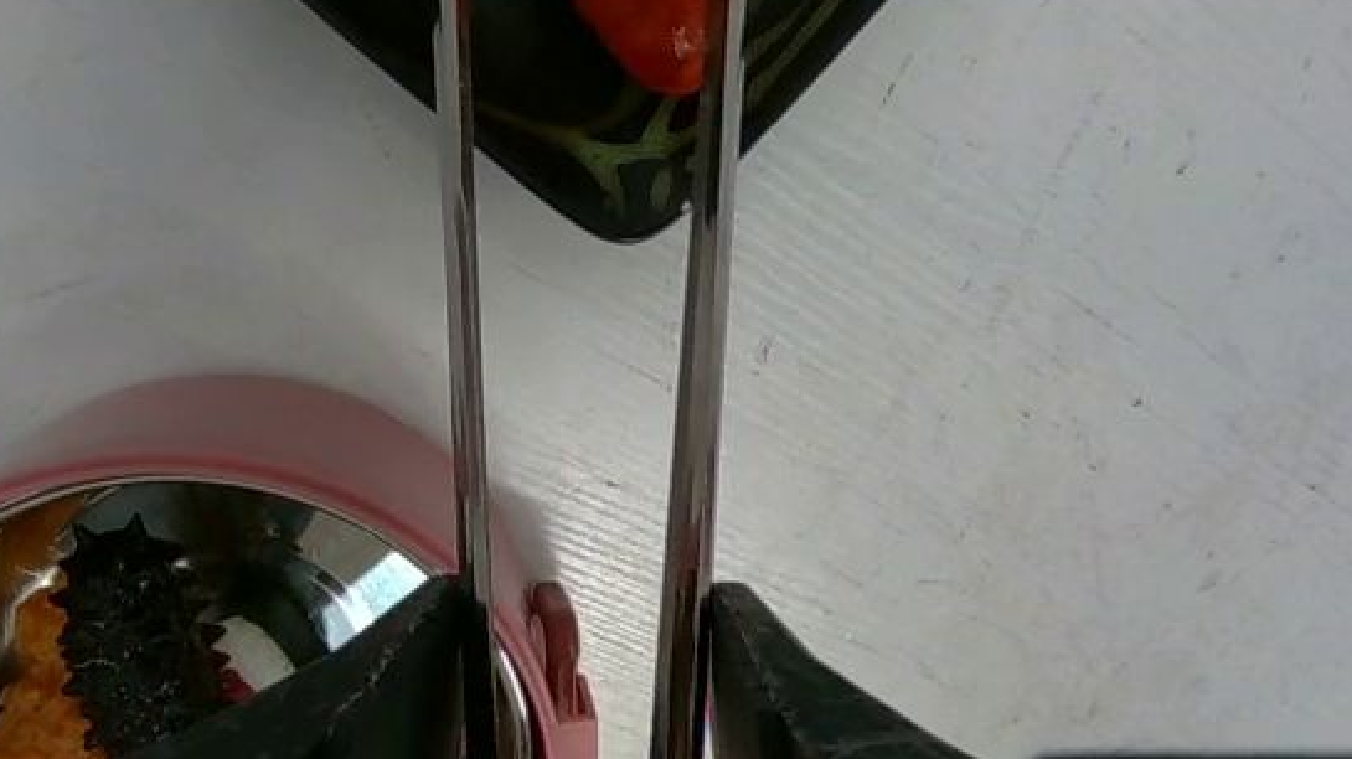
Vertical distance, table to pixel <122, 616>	0.051m
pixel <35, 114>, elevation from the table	0.000m
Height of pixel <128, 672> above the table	0.051m
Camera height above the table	0.236m
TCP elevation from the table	0.103m
